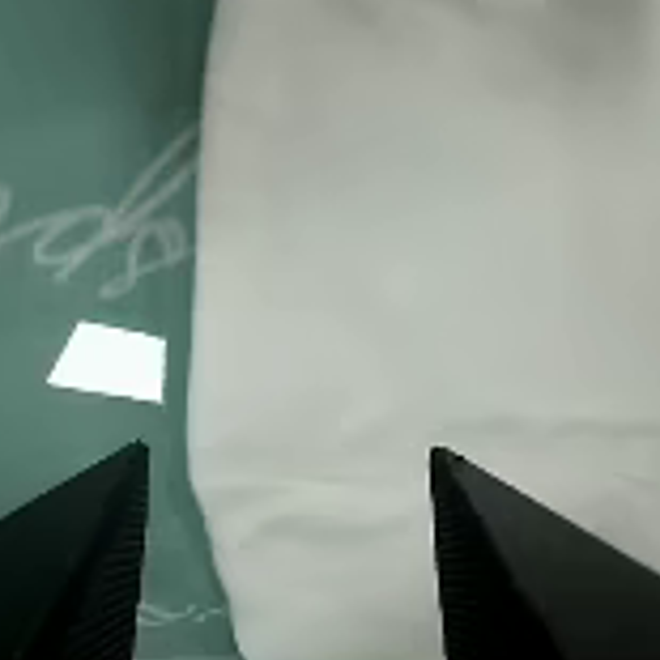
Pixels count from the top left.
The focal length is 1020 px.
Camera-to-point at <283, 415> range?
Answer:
approx. 248 millimetres
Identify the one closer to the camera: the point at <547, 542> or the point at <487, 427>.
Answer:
the point at <547, 542>
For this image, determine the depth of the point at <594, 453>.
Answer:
approx. 318 millimetres
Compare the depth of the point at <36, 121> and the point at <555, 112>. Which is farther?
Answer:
the point at <555, 112>
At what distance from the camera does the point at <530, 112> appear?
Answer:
approx. 243 millimetres
